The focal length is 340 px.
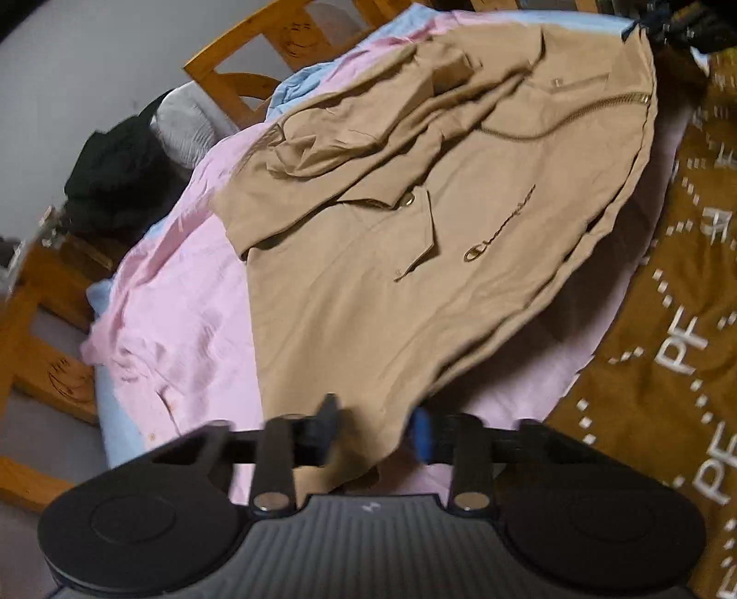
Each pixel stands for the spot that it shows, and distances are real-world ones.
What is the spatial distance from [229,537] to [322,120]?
0.45m

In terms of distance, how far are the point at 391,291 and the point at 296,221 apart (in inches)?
6.36

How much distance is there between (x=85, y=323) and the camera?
1.694 feet

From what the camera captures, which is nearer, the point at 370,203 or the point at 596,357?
the point at 596,357

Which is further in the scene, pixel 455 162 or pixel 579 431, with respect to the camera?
pixel 455 162

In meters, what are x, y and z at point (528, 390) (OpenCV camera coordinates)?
(0.077, 0.034, 0.153)

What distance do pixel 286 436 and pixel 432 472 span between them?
82 millimetres

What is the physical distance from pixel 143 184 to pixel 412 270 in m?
0.88

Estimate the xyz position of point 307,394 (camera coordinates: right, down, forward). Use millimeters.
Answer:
(-34, 40, 178)

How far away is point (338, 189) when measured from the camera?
32.5 centimetres

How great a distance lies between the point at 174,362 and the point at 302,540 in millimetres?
291

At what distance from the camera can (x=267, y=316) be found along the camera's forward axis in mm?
252

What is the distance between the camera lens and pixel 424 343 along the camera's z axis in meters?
0.16

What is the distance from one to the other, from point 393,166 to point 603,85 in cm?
24.1

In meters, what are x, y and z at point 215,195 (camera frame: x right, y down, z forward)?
(-0.233, -0.185, 0.452)

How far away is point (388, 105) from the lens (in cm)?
34.3

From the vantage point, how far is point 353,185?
320 mm

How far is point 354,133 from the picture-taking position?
0.36 metres

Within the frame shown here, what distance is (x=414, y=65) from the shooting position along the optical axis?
376 millimetres

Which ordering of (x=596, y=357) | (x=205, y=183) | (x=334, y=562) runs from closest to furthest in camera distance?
(x=334, y=562)
(x=596, y=357)
(x=205, y=183)

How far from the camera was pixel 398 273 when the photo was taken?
0.706ft

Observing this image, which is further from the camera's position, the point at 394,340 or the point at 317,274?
the point at 317,274

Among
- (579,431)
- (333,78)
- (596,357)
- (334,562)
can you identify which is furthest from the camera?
(333,78)
